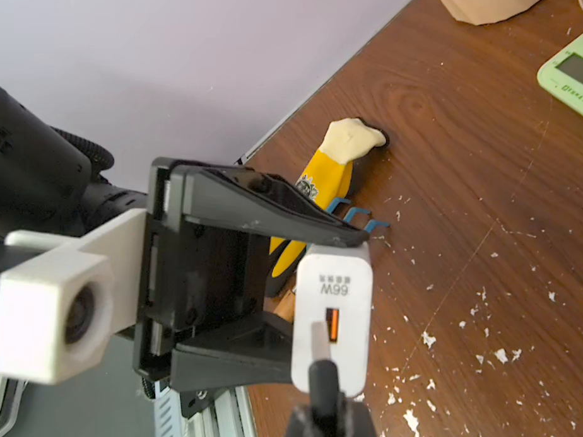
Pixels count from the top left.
the depth at the white charger block at (336,297)? No need to be exact.
about 16 cm
Is the point at (258,204) at less than 10 cm from the camera? Answer yes or no.
no
Tell me the distance from the camera to the point at (354,74). No need to be exact.
about 63 cm
Which is nearest the camera out of the point at (178,140) and the point at (558,338)?
the point at (558,338)
How far is the point at (93,29) from where the picture was taken? No need to be exact.
about 63 cm
Range to the point at (376,159)? No need to be exact.
about 51 cm
What depth does the camera see the point at (313,23) at? No need to be exact.
about 68 cm
